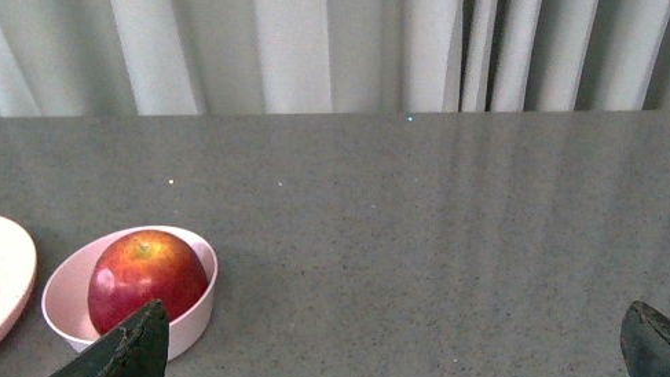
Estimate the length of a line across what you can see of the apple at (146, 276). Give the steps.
Physical size ≈ 7.4 cm
Edges: (90, 287), (202, 267)
Size in the image = √((202 − 90)² + (287 − 267)²) = 114 px
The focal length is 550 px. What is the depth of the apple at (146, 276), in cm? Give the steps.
Distance = focal length × physical size / size in the image = 550 × 7.4 / 114 = 35.7 cm
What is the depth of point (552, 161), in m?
0.630
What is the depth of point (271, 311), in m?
0.423
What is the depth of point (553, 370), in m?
0.378
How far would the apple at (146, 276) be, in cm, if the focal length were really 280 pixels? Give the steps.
Distance = focal length × physical size / size in the image = 280 × 7.4 / 114 = 18.2 cm
